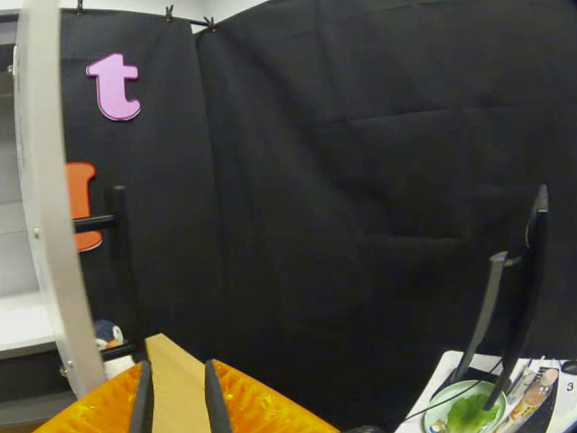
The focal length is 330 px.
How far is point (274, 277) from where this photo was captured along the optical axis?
4.023 feet

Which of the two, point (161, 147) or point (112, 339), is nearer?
point (112, 339)

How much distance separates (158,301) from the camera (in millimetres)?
1136

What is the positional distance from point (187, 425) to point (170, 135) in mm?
1089

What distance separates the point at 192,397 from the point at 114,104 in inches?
43.01

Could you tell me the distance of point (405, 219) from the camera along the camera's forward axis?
90.9 centimetres

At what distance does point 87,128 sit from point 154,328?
88.7 cm

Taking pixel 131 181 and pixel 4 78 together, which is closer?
pixel 4 78

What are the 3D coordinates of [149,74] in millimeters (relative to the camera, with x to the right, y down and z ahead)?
(-487, -640, 1091)

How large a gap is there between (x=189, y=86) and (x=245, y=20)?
15.59 inches

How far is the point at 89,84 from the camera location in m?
0.926

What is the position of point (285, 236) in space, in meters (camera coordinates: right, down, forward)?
(-0.009, 0.080, 1.169)

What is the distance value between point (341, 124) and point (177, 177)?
638 mm

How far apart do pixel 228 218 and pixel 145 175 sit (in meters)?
0.391

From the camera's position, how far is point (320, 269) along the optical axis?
110.0 cm

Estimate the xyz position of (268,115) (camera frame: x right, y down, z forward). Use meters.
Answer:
(-0.053, -0.405, 1.123)

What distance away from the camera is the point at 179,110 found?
1.183 m

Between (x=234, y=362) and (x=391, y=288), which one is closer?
(x=391, y=288)

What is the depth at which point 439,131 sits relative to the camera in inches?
31.53

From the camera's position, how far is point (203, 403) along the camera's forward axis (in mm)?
631

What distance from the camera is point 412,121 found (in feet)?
2.756

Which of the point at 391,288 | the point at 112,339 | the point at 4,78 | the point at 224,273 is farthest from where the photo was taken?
the point at 224,273

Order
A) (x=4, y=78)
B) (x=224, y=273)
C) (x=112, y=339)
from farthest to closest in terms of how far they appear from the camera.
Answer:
(x=224, y=273), (x=112, y=339), (x=4, y=78)
